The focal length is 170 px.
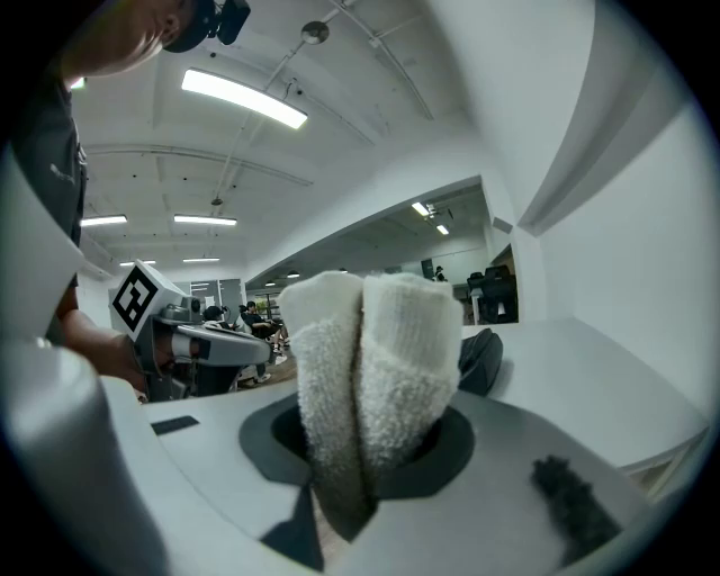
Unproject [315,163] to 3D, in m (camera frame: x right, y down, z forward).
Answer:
(-0.873, -2.325, 2.633)

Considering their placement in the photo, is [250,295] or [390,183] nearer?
[390,183]

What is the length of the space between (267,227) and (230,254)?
260.8 centimetres

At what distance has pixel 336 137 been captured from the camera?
2116 mm

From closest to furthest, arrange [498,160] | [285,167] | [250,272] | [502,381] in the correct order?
[502,381] < [498,160] < [285,167] < [250,272]

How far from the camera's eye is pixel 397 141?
1.925 metres

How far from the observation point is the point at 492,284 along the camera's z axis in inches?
76.86

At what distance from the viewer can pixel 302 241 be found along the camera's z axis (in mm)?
3400

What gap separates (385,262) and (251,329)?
187.19 inches

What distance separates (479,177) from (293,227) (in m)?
3.612

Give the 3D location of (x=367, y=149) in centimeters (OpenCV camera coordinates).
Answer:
(6.6, -224.1, 223.6)

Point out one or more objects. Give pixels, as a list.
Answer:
- cloth (370, 361)

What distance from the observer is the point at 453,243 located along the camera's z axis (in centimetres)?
553.2

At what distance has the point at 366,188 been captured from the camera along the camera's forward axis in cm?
232.2

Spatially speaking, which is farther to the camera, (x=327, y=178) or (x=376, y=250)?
(x=376, y=250)

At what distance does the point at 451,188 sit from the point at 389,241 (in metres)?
4.481

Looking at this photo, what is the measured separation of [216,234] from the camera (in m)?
4.529

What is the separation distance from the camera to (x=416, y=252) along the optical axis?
6.140 m
